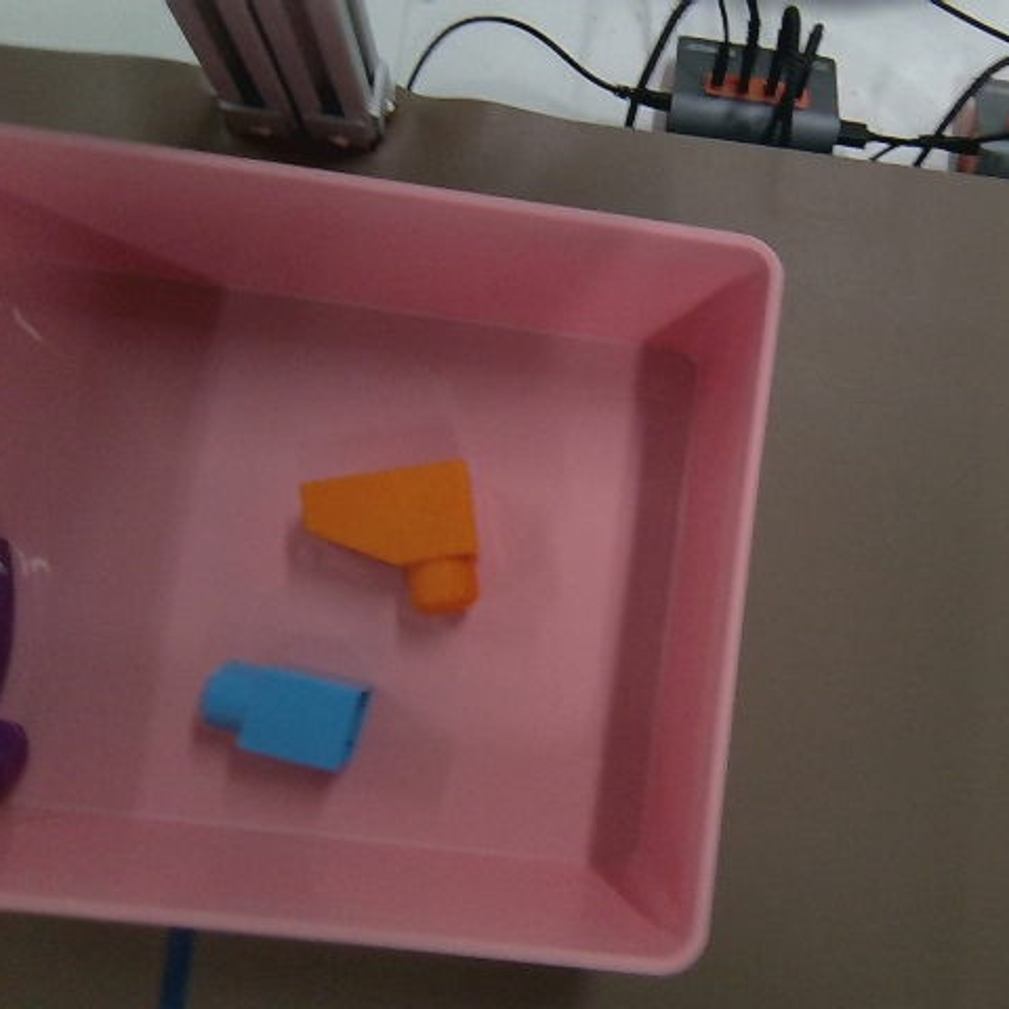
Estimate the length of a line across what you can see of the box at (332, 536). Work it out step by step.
Actual size ≈ 24.0 cm
Opposite edges: (288, 937), (372, 182)
Size in pixels = √((372 - 288)² + (937 - 182)²) = 760 px
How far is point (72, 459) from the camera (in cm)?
39.7
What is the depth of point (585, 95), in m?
0.559
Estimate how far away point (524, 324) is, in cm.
41.9
